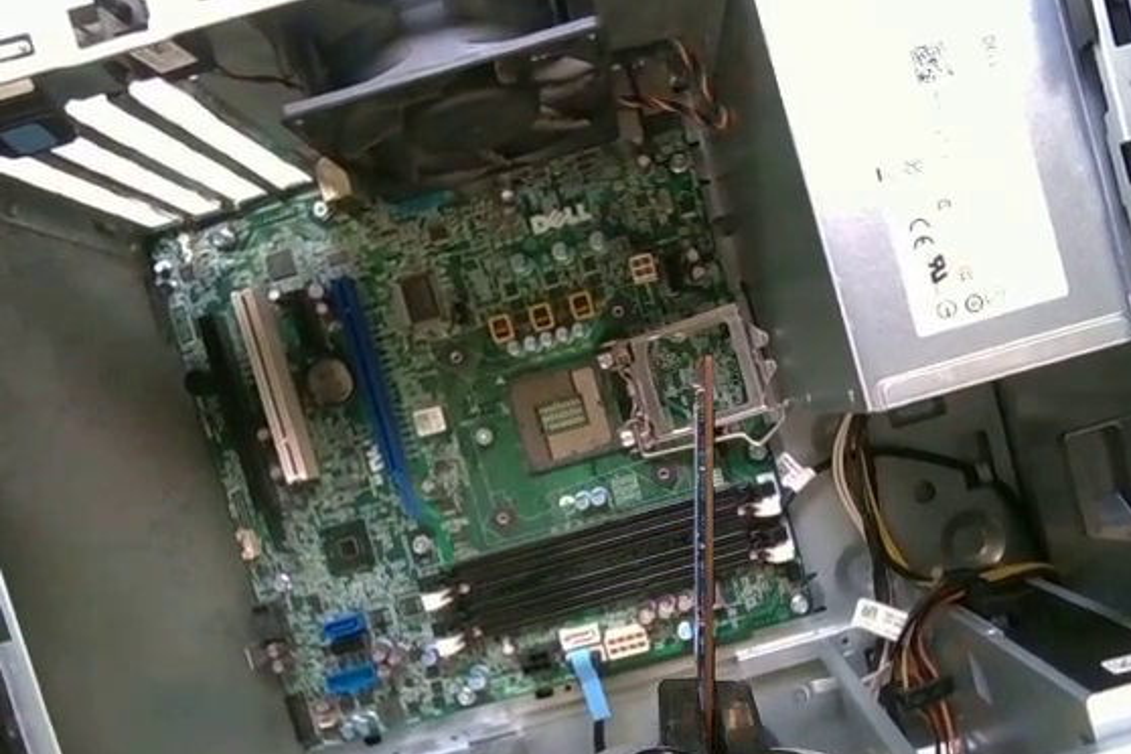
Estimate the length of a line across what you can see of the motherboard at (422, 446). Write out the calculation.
Real size: about 24.8 cm
Edge pixels: (228, 495), (767, 361)
Size in pixels = sqrt((767 - 228)^2 + (495 - 361)^2) = 555 px
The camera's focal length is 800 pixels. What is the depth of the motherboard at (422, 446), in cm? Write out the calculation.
Distance = focal length * real size / size in pixels = 800 * 24.8 / 555 = 35.7 cm
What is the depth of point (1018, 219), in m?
0.214
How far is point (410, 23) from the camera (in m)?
0.213
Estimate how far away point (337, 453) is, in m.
0.360
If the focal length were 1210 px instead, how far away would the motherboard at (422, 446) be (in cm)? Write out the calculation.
Distance = focal length * real size / size in pixels = 1210 * 24.8 / 555 = 54.1 cm
